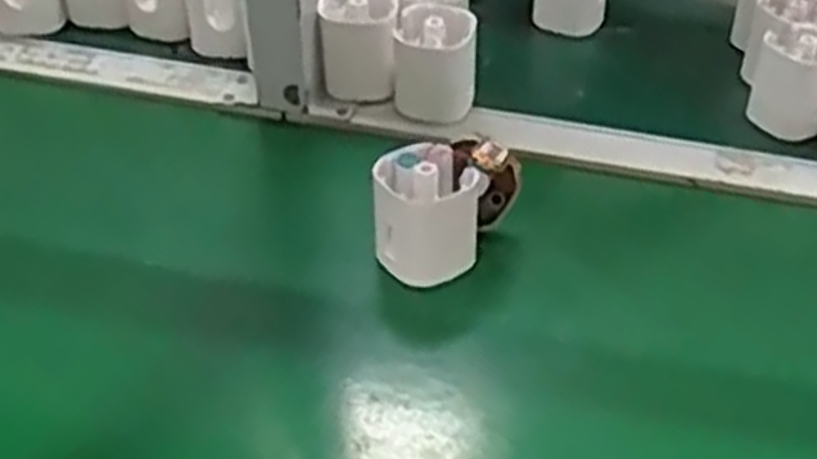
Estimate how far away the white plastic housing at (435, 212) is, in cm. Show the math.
Edge pixels: (427, 142), (427, 288)
True span ≈ 8.7 cm
Apparent span = 288 - 142 = 146 px
Focal length ≈ 1050 px
Depth = focal length × true span / apparent span = 1050 × 8.7 / 146 = 62.6 cm
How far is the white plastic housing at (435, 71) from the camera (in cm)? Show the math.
Edge pixels: (434, 3), (434, 124)
True span ≈ 8.7 cm
Apparent span = 124 - 3 = 121 px
Depth = focal length × true span / apparent span = 1050 × 8.7 / 121 = 75.5 cm
